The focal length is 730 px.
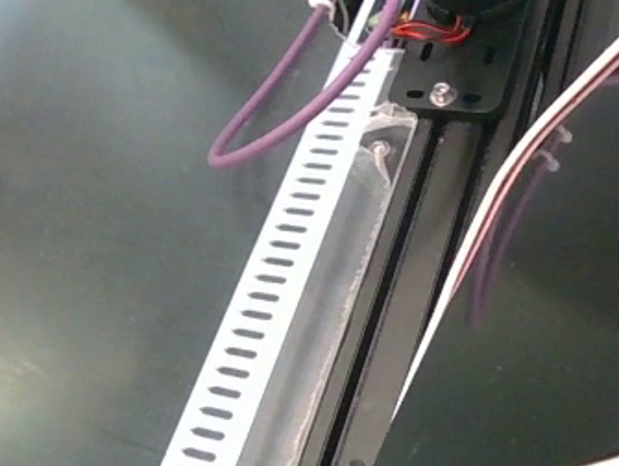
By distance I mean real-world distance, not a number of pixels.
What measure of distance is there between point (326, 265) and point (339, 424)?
3.52 inches

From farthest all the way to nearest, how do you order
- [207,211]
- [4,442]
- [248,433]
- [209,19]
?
1. [209,19]
2. [207,211]
3. [4,442]
4. [248,433]

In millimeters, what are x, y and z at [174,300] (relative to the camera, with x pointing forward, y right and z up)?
(420, -74, -38)

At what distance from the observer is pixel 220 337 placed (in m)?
0.40

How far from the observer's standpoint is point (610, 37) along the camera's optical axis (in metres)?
0.42

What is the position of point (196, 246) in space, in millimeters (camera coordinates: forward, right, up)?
(437, -64, -8)

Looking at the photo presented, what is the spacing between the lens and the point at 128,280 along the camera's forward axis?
0.44 metres

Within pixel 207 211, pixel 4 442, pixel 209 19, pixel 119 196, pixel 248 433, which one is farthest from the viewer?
pixel 209 19

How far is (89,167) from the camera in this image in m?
0.51

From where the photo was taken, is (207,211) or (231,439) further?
(207,211)

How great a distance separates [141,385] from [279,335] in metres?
0.08

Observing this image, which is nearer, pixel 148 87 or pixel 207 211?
pixel 207 211

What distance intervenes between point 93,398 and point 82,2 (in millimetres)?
354

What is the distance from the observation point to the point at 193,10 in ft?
1.85

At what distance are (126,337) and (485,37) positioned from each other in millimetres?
275

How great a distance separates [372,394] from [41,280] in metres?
0.23

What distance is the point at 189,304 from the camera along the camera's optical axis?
16.36 inches

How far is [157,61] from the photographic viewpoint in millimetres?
543

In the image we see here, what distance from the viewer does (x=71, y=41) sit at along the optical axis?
1.942 feet

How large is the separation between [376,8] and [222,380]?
0.27 m

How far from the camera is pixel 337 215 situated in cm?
41.4

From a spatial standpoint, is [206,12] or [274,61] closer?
[274,61]

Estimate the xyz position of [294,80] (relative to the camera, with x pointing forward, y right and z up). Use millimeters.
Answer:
(486, -8, 100)
